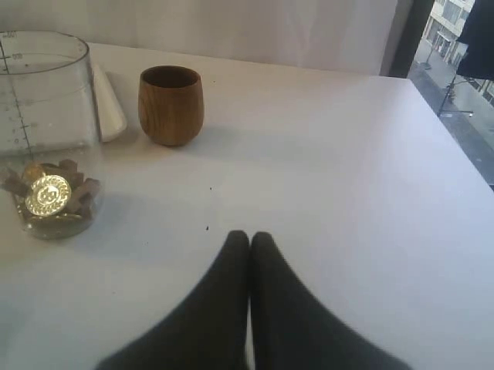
Can I get the width of the wooden cup located at <170, 89>?
a) 1.8 inches
b) 1.1 inches
c) 2.9 inches
c
How far off is the measuring cup located at <50, 146> from whoever took this picture?
a) 22.3 inches
b) 5.3 inches
c) 10.9 inches
d) 2.6 inches
c
depth from camera for the wooden cup located at <170, 89>
a) 16.0 inches
b) 1.7 inches
c) 3.6 inches
d) 7.6 inches
a
